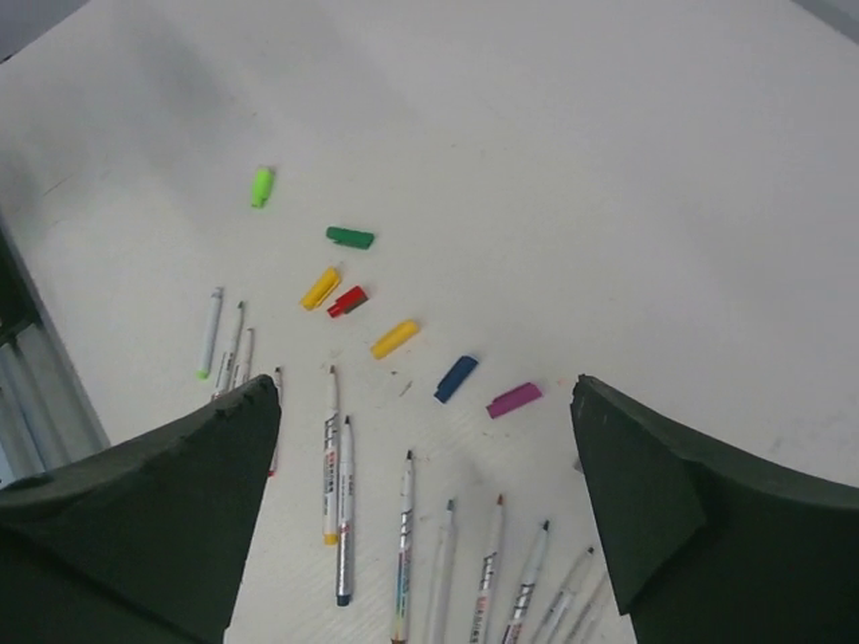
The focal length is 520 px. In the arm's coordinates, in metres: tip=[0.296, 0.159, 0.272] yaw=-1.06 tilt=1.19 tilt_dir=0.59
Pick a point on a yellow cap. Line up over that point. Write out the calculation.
Yellow cap: at (404, 329)
Where the gripper would land: (489, 449)
Offset right in the picture ~ -0.064 m
Offset up in the picture ~ 0.093 m
Picture right, in the arm's axes = (cos(yaw), sin(yaw)) = (cos(-1.06), sin(-1.06)) = (0.489, -0.872)
Picture up, in the arm's axes = (-sin(yaw), cos(yaw)) = (0.872, 0.489)
Move = offset right * picture right + offset up * picture up = -0.064 * (0.489, -0.872) + 0.093 * (0.872, 0.489) = (0.050, 0.101) m
Goal = tip + move = (0.296, 0.159) + (0.050, 0.101) = (0.346, 0.260) m
Distance to move = sqrt(0.050**2 + 0.101**2) = 0.113 m
Lined up before moving (within 0.02 m)? 0.113 >= 0.02, so no
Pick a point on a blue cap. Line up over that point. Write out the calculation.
Blue cap: at (466, 362)
Where the gripper would land: (489, 449)
Offset right in the picture ~ -0.015 m
Offset up in the picture ~ 0.065 m
Picture right, in the arm's axes = (cos(yaw), sin(yaw)) = (cos(-1.06), sin(-1.06)) = (0.489, -0.872)
Picture up, in the arm's axes = (-sin(yaw), cos(yaw)) = (0.872, 0.489)
Move = offset right * picture right + offset up * picture up = -0.015 * (0.489, -0.872) + 0.065 * (0.872, 0.489) = (0.049, 0.045) m
Goal = tip + move = (0.296, 0.159) + (0.049, 0.045) = (0.345, 0.204) m
Distance to move = sqrt(0.049**2 + 0.045**2) = 0.067 m
Lined up before moving (within 0.02 m)? 0.067 >= 0.02, so no
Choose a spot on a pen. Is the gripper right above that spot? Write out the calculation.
Pen: at (493, 549)
Where the gripper would land: (489, 449)
Offset right in the picture ~ 0.001 m
Offset up in the picture ~ -0.069 m
Picture right, in the arm's axes = (cos(yaw), sin(yaw)) = (cos(-1.06), sin(-1.06)) = (0.489, -0.872)
Picture up, in the arm's axes = (-sin(yaw), cos(yaw)) = (0.872, 0.489)
Move = offset right * picture right + offset up * picture up = 0.001 * (0.489, -0.872) + (-0.069) * (0.872, 0.489) = (-0.060, -0.035) m
Goal = tip + move = (0.296, 0.159) + (-0.060, -0.035) = (0.236, 0.124) m
Distance to move = sqrt((-0.060)**2 + (-0.035)**2) = 0.069 m
Lined up (within 0.02 m)? 0.069 >= 0.02, so no
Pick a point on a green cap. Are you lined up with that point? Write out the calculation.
Green cap: at (341, 235)
Where the gripper would land: (489, 449)
Offset right in the picture ~ -0.122 m
Offset up in the picture ~ 0.181 m
Picture right, in the arm's axes = (cos(yaw), sin(yaw)) = (cos(-1.06), sin(-1.06)) = (0.489, -0.872)
Picture up, in the arm's axes = (-sin(yaw), cos(yaw)) = (0.872, 0.489)
Move = offset right * picture right + offset up * picture up = -0.122 * (0.489, -0.872) + 0.181 * (0.872, 0.489) = (0.098, 0.195) m
Goal = tip + move = (0.296, 0.159) + (0.098, 0.195) = (0.394, 0.354) m
Distance to move = sqrt(0.098**2 + 0.195**2) = 0.218 m
Lined up (within 0.02 m)? 0.218 >= 0.02, so no
